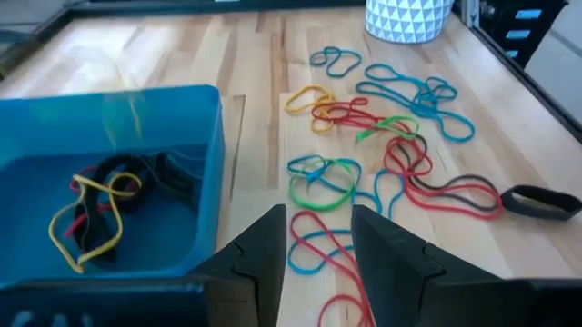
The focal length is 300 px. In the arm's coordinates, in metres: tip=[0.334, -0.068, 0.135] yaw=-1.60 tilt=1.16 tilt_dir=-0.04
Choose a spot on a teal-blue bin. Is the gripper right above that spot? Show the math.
Teal-blue bin: pixel (64, 132)
Where the gripper would land: below the image
Gap right in the image ≈ -0.246 m
Gap up in the image ≈ 0.176 m
Image right, in the arm's axes = (cos(yaw), sin(yaw)) = (cos(-1.60), sin(-1.60)) = (-0.029, -1.000)
Image up, in the arm's axes = (-sin(yaw), cos(yaw)) = (1.000, -0.029)
Move = gap right · image right + gap up · image up = -0.246 · (-0.029, -1.000) + 0.176 · (1.000, -0.029) = (0.183, 0.241) m
New position = tip + move = (0.334, -0.068) + (0.183, 0.241) = (0.517, 0.173) m
Length of the move = √(0.183² + 0.241²) = 0.303 m
Lined up (within 0.02 m)? 0.303 ≥ 0.02, so no
